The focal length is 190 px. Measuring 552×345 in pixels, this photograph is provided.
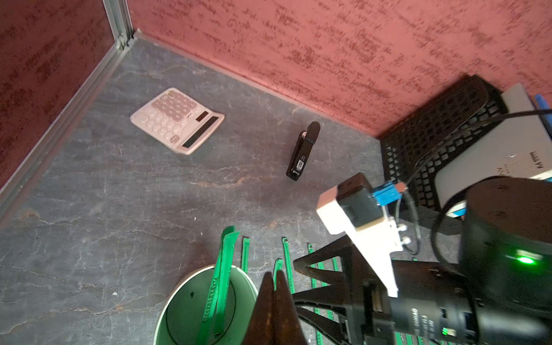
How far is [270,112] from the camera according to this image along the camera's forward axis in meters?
0.534

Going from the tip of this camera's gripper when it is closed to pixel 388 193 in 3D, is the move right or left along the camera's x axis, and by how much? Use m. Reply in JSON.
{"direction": "right", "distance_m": 0.091}

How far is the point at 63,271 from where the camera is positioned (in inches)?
10.64

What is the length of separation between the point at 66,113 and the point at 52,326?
0.341m

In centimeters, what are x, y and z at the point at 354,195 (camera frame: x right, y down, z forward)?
(6.3, 1.8, 15.2)

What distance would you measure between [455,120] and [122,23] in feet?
2.705

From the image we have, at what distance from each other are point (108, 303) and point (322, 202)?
13.10 inches

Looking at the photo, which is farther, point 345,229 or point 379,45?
point 379,45

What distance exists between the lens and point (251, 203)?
1.359ft

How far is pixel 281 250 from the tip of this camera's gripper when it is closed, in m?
0.321

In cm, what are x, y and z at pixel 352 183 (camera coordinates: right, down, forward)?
(6.6, 1.0, 16.2)

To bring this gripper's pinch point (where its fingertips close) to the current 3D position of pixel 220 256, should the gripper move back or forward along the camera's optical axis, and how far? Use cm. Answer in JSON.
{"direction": "forward", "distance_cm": 9.7}

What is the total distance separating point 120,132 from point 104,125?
2.7 cm

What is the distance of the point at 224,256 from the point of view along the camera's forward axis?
19.1 cm

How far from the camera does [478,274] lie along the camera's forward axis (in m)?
0.135

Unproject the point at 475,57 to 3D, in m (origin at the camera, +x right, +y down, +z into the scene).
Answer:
(0.471, -0.248, 0.452)

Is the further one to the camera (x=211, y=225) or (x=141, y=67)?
(x=141, y=67)

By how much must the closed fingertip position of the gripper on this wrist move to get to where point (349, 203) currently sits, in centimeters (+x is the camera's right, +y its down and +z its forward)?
(6.0, -2.6, 6.0)

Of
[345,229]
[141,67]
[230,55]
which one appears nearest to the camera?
[345,229]

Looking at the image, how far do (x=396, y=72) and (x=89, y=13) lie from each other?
0.700m

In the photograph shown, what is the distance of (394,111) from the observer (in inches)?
24.04

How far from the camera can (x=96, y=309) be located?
269mm

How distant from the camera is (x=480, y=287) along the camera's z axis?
0.446 ft

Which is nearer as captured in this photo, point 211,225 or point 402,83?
point 211,225

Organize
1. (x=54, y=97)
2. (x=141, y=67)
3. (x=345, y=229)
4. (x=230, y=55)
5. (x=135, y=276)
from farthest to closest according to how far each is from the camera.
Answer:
(x=230, y=55), (x=141, y=67), (x=54, y=97), (x=135, y=276), (x=345, y=229)

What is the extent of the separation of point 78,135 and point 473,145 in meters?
0.862

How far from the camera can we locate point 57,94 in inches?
14.43
